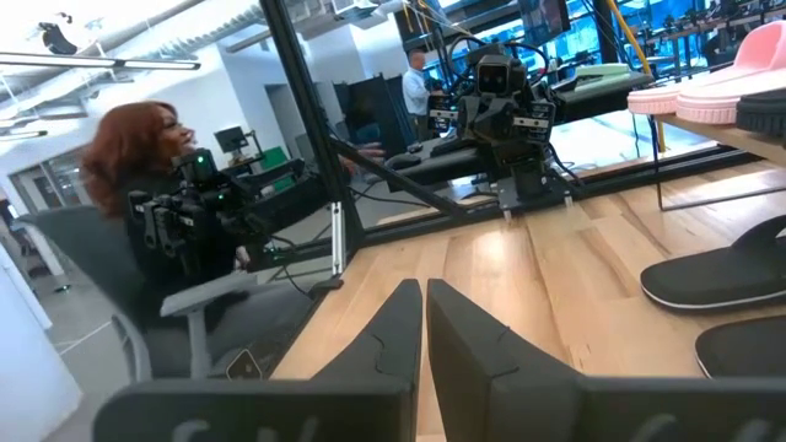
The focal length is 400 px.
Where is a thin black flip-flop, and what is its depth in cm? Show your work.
Location: (759, 106)
Edge pixels: (760, 93), (760, 133)
Size in pixels = 133 - 93 = 40 px
Actual size ≈ 3.1 cm
Depth = focal length * actual size / size in pixels = 400 * 3.1 / 40 = 31.0 cm
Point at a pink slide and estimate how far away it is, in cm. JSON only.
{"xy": [759, 59], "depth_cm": 45.0}
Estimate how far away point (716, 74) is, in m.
0.49
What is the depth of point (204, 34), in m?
4.16
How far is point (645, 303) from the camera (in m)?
0.39
